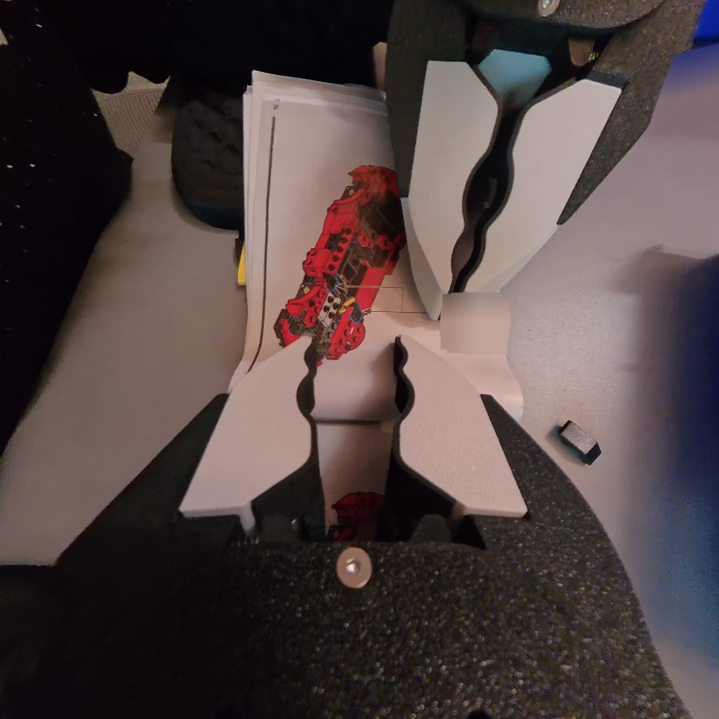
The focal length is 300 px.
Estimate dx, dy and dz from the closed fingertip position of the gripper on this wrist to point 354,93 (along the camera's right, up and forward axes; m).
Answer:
(-0.001, 0.141, 0.027)

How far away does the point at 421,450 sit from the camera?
0.243 feet

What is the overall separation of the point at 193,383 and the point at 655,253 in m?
0.25

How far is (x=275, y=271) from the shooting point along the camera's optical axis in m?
0.16

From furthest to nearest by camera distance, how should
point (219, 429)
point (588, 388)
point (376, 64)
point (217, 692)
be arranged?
point (376, 64), point (588, 388), point (219, 429), point (217, 692)

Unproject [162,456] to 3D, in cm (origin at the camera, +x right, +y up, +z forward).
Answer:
(-4.7, -2.3, 7.3)

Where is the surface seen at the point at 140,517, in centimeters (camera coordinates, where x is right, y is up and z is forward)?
(-4.4, -3.2, 6.0)

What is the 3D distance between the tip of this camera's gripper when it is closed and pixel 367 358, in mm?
11

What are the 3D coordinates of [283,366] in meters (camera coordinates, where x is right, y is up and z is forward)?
(-0.026, -0.003, 0.104)

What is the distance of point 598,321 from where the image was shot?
14.8 cm

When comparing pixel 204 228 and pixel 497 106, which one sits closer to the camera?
pixel 497 106

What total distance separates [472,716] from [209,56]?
0.925ft

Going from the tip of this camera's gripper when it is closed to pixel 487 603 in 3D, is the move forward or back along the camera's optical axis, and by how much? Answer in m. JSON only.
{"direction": "back", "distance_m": 0.098}

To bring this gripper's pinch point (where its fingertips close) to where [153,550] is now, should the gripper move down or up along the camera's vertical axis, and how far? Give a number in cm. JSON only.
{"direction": "down", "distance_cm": 4.5}

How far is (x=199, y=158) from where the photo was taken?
176mm

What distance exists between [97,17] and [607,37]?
25.3 cm

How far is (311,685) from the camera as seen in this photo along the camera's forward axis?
39mm

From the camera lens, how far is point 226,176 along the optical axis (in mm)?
172

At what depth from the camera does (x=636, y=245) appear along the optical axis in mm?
158

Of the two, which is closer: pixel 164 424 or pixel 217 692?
pixel 217 692

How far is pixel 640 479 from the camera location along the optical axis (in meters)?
0.13

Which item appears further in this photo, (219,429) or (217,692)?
(219,429)

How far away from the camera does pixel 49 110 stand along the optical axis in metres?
0.14

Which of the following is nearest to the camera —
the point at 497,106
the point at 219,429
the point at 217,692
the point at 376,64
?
the point at 217,692

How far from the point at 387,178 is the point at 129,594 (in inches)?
7.23

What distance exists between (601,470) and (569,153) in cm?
12.5

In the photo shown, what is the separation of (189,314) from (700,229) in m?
0.28
